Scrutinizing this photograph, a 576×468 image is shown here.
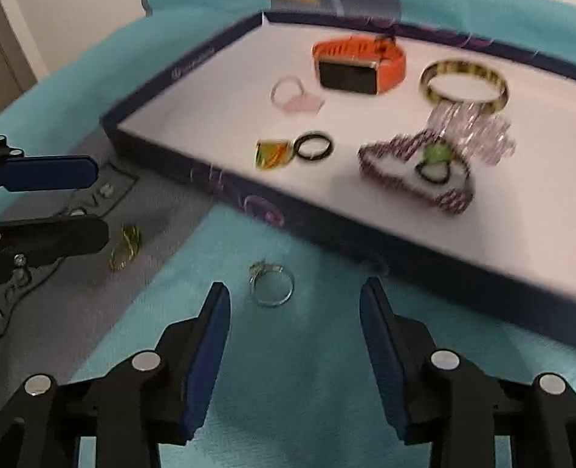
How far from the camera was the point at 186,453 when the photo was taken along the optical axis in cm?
11.9

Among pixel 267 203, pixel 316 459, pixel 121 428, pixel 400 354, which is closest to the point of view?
pixel 121 428

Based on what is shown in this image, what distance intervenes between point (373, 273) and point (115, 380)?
0.366 ft

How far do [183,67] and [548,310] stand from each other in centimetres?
27.8

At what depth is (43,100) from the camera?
349mm

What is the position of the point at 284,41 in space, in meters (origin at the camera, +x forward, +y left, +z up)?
(0.298, 0.003, 0.169)

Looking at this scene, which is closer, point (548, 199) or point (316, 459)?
point (316, 459)

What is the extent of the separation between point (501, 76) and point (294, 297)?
7.89 inches

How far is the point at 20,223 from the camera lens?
0.119 meters

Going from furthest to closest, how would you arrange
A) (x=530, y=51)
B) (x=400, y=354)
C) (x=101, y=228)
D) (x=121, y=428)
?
(x=530, y=51)
(x=101, y=228)
(x=400, y=354)
(x=121, y=428)

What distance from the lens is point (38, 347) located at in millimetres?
155

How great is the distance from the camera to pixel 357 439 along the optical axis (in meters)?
0.114

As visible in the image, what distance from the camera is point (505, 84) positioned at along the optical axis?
0.664 ft

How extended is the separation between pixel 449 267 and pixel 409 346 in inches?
1.82

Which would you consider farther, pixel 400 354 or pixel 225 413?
pixel 225 413

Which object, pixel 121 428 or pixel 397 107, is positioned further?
pixel 397 107

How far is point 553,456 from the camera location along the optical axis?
0.150ft

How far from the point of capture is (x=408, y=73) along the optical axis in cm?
23.9

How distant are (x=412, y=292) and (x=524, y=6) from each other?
11.36 inches

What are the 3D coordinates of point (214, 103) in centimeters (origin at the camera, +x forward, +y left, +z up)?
(25.8, 5.5, 9.5)

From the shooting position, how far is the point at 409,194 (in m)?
0.174

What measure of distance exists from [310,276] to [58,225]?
0.107 metres

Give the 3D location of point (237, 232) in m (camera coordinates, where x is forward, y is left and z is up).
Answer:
(0.181, 0.025, 0.001)
